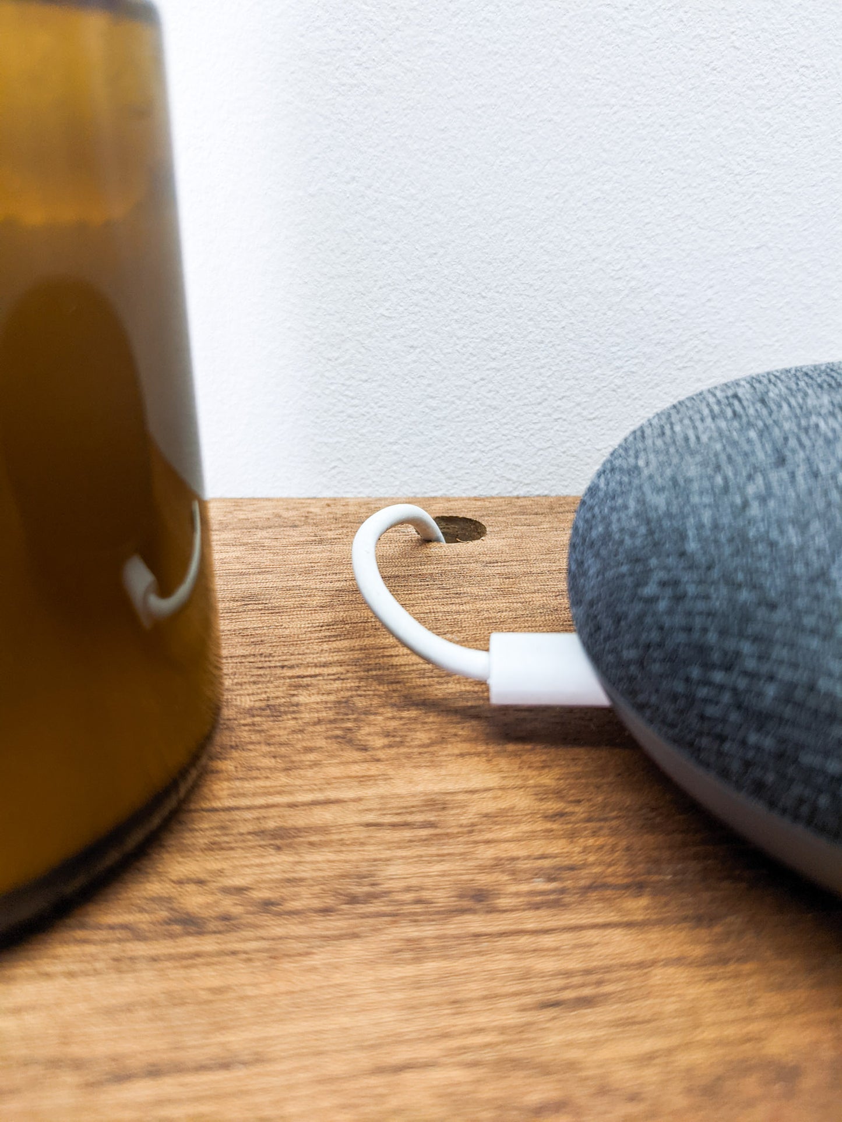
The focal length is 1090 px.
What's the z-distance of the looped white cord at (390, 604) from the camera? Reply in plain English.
It's 0.126 metres away.

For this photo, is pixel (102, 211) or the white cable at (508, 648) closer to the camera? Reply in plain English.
Pixel (102, 211) is closer.

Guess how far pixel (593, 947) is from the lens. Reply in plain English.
It's roughly 0.093 metres from the lens.

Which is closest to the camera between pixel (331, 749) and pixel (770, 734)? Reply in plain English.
The closer one is pixel (770, 734).

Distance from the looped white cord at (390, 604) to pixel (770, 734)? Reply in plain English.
Just about 0.052 metres.

